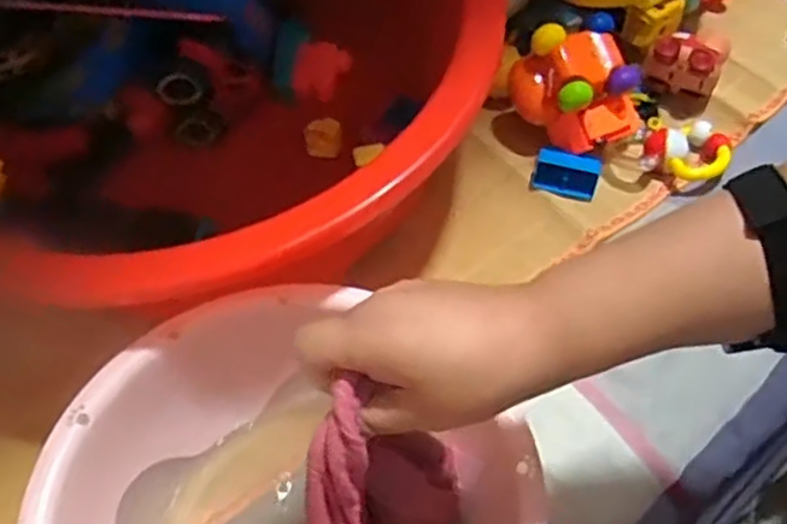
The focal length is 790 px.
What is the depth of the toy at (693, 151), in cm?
73.6
